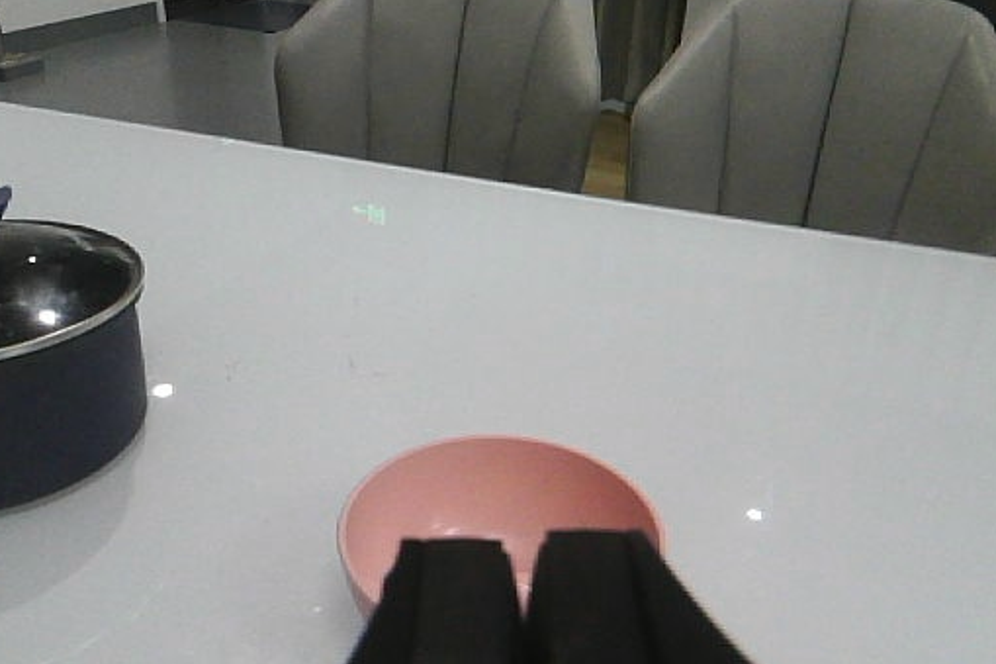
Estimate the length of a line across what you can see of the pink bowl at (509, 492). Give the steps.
True size ≈ 13.4 cm
Edge pixels: (340, 530), (650, 507)
Apparent size = √((650 - 340)² + (530 - 507)²) = 311 px
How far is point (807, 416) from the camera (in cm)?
60.5
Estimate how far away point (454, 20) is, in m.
1.417
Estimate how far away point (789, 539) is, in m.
0.497
